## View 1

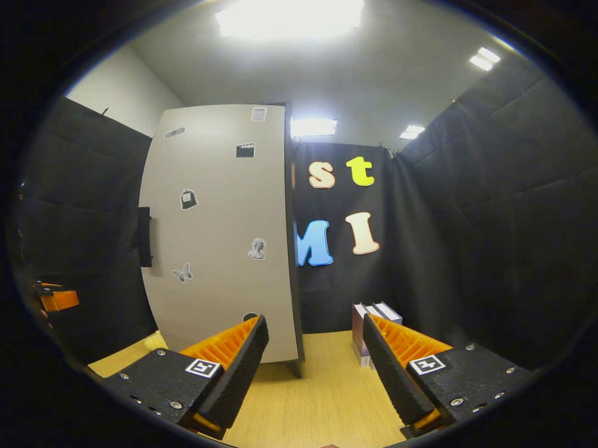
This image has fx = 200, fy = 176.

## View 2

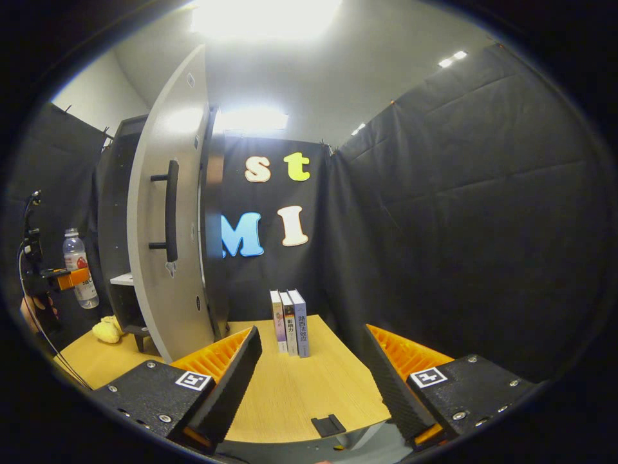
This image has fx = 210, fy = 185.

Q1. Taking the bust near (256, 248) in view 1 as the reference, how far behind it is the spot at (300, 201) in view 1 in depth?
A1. about 76.9 cm

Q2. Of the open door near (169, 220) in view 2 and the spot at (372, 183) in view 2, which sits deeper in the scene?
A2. the spot at (372, 183) in view 2

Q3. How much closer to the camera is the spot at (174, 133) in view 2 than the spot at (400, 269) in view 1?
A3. 73.9 cm

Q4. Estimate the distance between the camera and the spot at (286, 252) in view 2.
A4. about 120.6 cm

